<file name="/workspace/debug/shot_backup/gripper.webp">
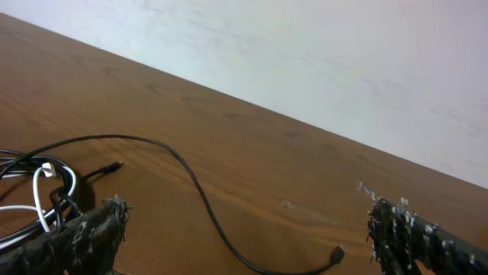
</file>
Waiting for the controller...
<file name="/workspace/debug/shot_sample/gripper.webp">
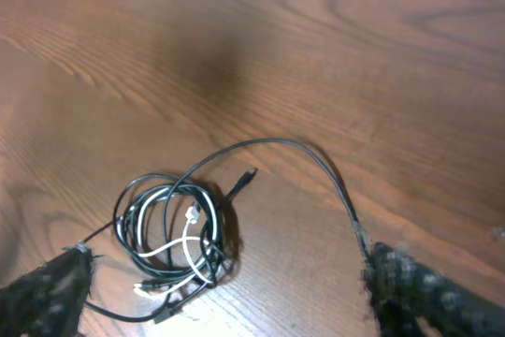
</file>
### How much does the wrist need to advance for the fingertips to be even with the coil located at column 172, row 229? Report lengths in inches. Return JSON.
{"value_in": 9.6}

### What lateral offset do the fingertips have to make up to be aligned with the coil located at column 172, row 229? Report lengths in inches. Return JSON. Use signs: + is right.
{"right_in": -2.4}

